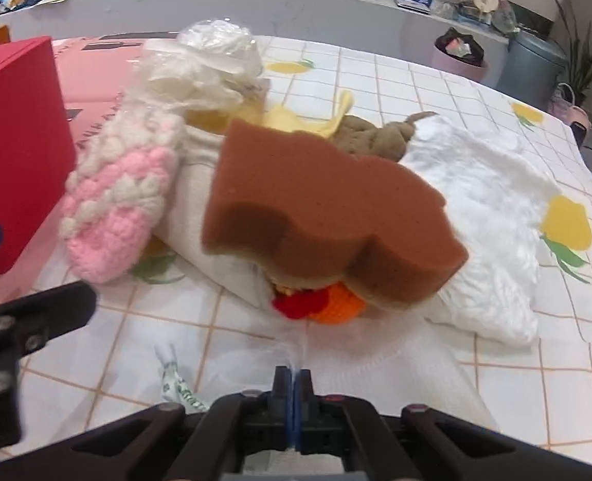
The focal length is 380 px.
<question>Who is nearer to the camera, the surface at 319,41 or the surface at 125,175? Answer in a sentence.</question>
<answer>Between the surface at 319,41 and the surface at 125,175, the one more in the foreground is the surface at 125,175.</answer>
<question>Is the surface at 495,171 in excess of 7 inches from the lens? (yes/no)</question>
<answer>yes</answer>
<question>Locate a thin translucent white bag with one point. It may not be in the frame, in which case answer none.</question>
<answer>352,367</answer>
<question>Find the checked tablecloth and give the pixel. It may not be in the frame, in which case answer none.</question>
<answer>557,352</answer>
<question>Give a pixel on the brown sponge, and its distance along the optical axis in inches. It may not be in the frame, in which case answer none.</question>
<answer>326,208, 6.0 inches</answer>
